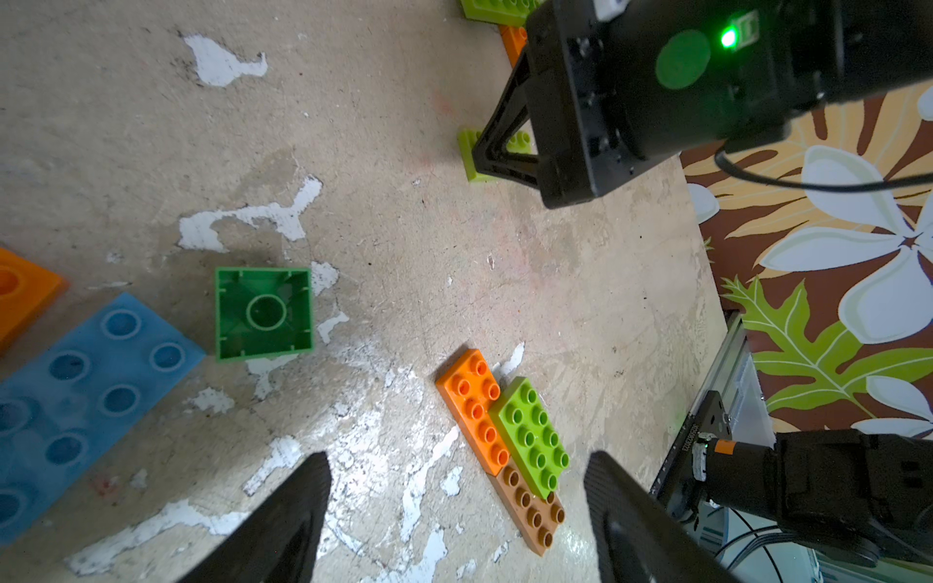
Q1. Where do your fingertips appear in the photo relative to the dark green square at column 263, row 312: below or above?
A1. In the photo, the fingertips are below the dark green square at column 263, row 312.

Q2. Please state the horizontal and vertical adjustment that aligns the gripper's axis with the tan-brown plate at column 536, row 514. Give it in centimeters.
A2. The sideways and vertical offset from the gripper's axis to the tan-brown plate at column 536, row 514 is 5 cm right and 12 cm down.

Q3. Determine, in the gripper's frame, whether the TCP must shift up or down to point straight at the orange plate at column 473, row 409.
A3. For pointing at the orange plate at column 473, row 409, the required vertical shift in the gripper's own frame is down.

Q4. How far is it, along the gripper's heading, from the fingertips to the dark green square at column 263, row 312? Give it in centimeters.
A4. 5 cm.

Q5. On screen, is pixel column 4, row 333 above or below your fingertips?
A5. In the image, pixel column 4, row 333 is above the fingertips.

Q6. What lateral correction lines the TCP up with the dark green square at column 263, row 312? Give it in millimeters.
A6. 76 mm left to line up with the dark green square at column 263, row 312.

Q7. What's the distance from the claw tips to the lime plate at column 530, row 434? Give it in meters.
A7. roughly 0.12 m

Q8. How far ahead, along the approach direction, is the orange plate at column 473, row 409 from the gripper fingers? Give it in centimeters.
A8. 7 cm more.

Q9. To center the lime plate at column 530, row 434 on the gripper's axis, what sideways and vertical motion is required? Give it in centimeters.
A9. Aligning the claw with the lime plate at column 530, row 434 in the gripper's frame takes 4 cm right and 8 cm down.

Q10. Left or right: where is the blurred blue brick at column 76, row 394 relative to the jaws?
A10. Easy: left.

